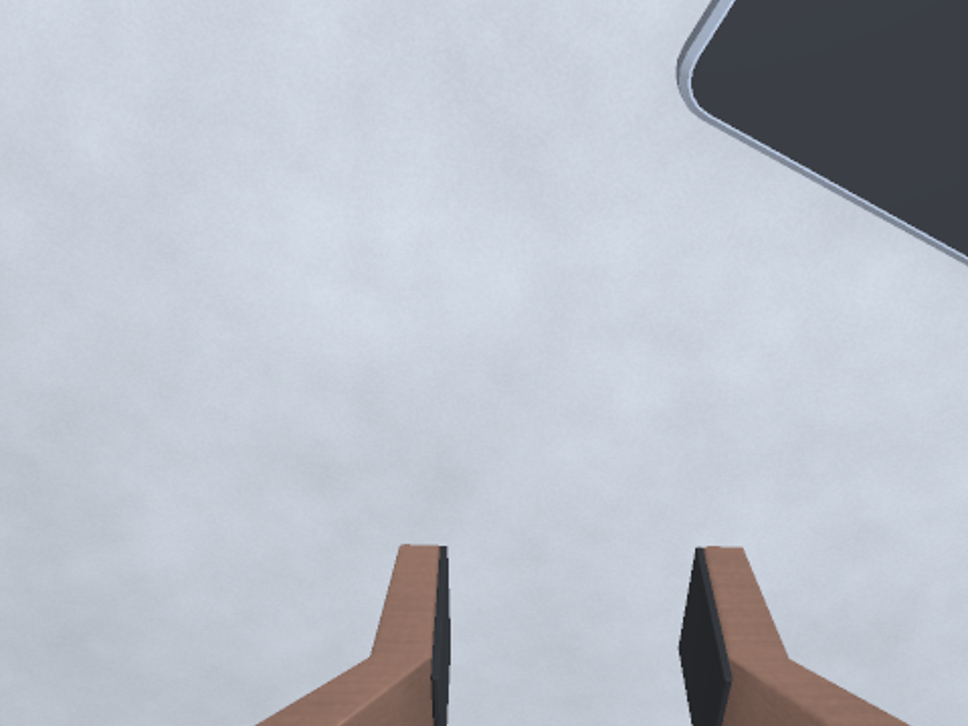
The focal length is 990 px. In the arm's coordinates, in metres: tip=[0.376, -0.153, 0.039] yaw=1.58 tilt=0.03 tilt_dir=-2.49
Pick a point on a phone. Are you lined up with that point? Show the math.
Phone: pixel (908, 37)
Going straight down, the gripper lands at: (551, 265)
Offset right in the picture ≈ 0.063 m
Offset up in the picture ≈ 0.052 m
Picture right, in the arm's axes = (cos(yaw), sin(yaw)) = (cos(1.58), sin(1.58)) = (-0.009, 1.000)
Picture up, in the arm's axes = (-sin(yaw), cos(yaw)) = (-1.000, -0.009)
Move = offset right × picture right + offset up × picture up = 0.063 × (-0.009, 1.000) + 0.052 × (-1.000, -0.009) = (-0.053, 0.063) m
Target = tip + move = (0.376, -0.153) + (-0.053, 0.063) = (0.323, -0.090) m
Distance to move = √((-0.053)² + 0.063²) = 0.082 m
Lined up (within 0.02 m)? 0.082 ≥ 0.02, so no
